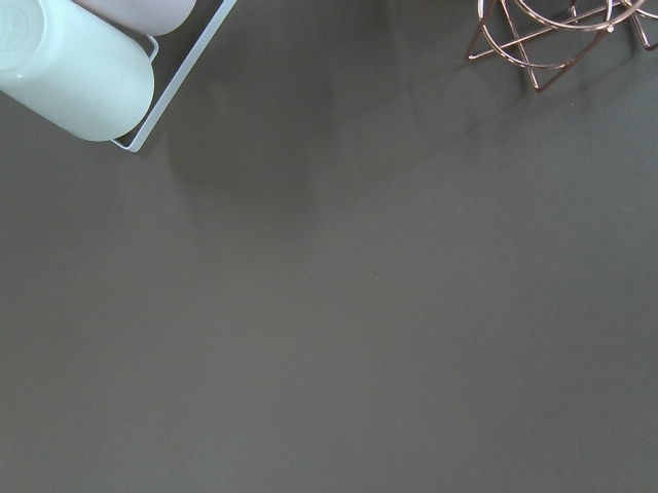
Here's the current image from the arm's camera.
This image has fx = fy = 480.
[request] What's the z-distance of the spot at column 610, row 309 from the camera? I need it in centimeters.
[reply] 37.4
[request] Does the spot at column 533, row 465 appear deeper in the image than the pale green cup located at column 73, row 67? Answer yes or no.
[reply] Yes
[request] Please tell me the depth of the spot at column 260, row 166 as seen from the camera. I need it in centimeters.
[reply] 39.4
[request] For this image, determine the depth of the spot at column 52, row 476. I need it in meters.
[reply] 0.410
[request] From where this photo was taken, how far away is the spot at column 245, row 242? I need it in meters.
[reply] 0.396
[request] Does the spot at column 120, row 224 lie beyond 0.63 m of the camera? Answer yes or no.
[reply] No
